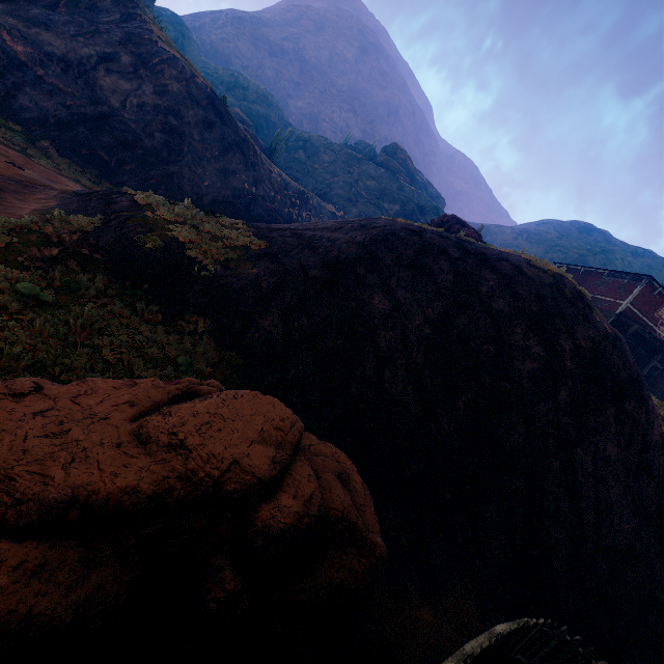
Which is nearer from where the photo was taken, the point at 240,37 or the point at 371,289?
the point at 371,289

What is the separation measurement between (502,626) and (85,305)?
32.7 feet

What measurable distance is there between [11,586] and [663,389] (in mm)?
35914

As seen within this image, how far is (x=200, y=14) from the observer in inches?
3004

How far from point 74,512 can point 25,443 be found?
0.67 metres

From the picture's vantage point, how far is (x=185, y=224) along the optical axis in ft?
39.6

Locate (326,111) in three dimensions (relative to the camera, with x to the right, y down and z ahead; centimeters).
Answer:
(-133, -5134, 7731)

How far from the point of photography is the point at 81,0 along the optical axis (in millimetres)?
24484

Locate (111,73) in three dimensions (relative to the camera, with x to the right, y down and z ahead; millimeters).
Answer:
(-13956, -16386, 21016)

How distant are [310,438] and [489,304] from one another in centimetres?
852

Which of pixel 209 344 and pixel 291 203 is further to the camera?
pixel 291 203

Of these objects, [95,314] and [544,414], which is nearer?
[95,314]

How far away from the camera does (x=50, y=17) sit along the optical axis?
69.0 ft

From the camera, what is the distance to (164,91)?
2283cm

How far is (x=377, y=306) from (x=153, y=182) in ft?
60.6

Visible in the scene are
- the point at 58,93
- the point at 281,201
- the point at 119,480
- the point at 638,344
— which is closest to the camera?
the point at 119,480

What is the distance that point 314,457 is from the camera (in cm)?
453

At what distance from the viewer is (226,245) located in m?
12.5

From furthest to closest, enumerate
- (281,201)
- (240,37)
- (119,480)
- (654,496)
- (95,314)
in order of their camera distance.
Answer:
(240,37) → (281,201) → (654,496) → (95,314) → (119,480)

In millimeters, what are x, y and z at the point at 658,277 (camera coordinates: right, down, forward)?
(59952, -10008, 61000)

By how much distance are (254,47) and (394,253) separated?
90422 millimetres

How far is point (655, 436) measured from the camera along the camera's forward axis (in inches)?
360

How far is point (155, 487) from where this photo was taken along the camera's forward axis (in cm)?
261
